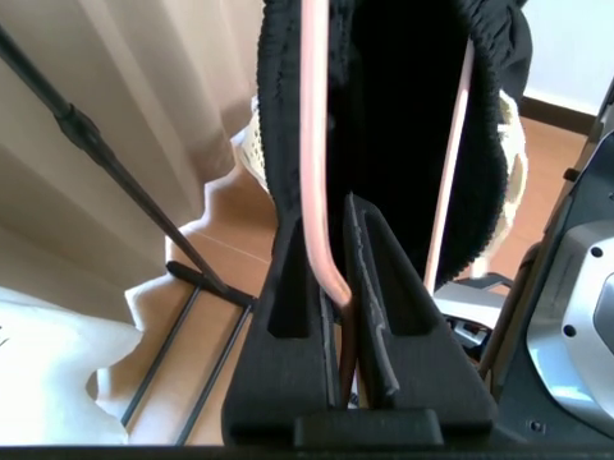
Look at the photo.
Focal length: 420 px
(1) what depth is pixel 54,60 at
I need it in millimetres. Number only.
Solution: 638
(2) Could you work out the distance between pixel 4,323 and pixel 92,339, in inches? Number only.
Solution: 7.9
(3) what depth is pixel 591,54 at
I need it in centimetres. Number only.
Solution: 121.5
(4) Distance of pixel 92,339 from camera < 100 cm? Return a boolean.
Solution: True
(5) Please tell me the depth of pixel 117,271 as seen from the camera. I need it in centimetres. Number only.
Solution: 108.2
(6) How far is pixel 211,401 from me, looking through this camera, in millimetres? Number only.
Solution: 1145
